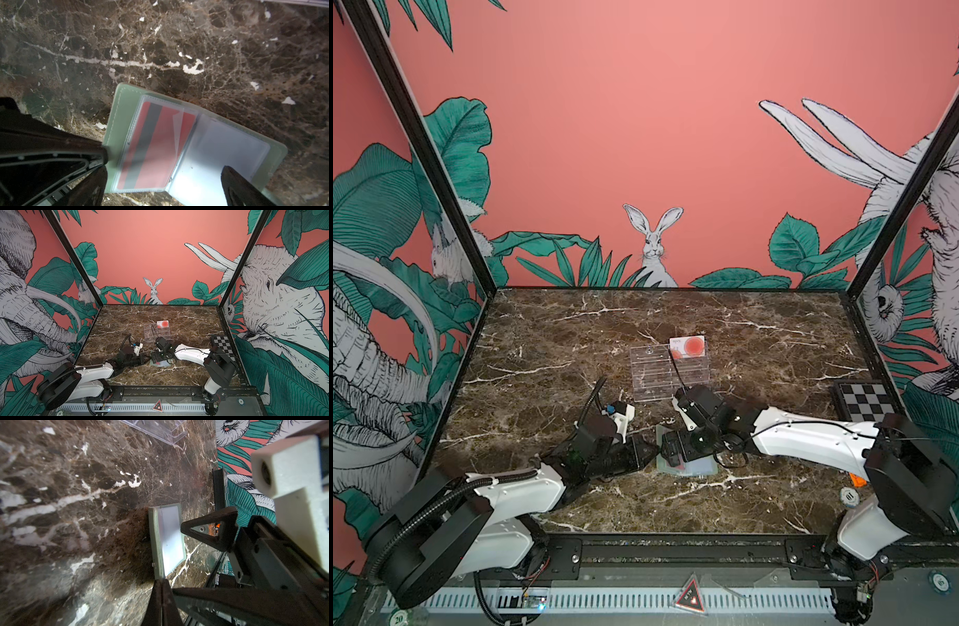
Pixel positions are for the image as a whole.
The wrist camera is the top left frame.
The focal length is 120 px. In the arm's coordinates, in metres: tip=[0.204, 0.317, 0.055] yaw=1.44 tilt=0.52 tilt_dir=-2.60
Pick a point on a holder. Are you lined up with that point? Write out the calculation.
Holder: at (122, 110)
Where the gripper would land: (169, 160)
Offset right in the picture ~ -0.026 m
Offset up in the picture ~ 0.048 m
Picture right, in the arm's axes = (cos(yaw), sin(yaw)) = (cos(1.44), sin(1.44)) = (0.130, 0.991)
Picture up, in the arm's axes = (-sin(yaw), cos(yaw)) = (-0.991, 0.130)
Move = offset right * picture right + offset up * picture up = -0.026 * (0.130, 0.991) + 0.048 * (-0.991, 0.130) = (-0.051, -0.020) m
Target = tip + move = (0.204, 0.317) + (-0.051, -0.020) = (0.153, 0.297) m
Distance to move = sqrt((-0.051)**2 + (-0.020)**2) = 0.055 m
Lined up (within 0.02 m)? 0.055 >= 0.02, so no
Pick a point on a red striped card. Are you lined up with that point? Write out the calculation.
Red striped card: at (157, 142)
Where the gripper would land: (169, 160)
Offset right in the picture ~ -0.008 m
Offset up in the picture ~ 0.020 m
Picture right, in the arm's axes = (cos(yaw), sin(yaw)) = (cos(1.44), sin(1.44)) = (0.130, 0.991)
Picture up, in the arm's axes = (-sin(yaw), cos(yaw)) = (-0.991, 0.130)
Move = offset right * picture right + offset up * picture up = -0.008 * (0.130, 0.991) + 0.020 * (-0.991, 0.130) = (-0.021, -0.005) m
Target = tip + move = (0.204, 0.317) + (-0.021, -0.005) = (0.183, 0.312) m
Distance to move = sqrt((-0.021)**2 + (-0.005)**2) = 0.022 m
Lined up (within 0.02 m)? 0.022 >= 0.02, so no
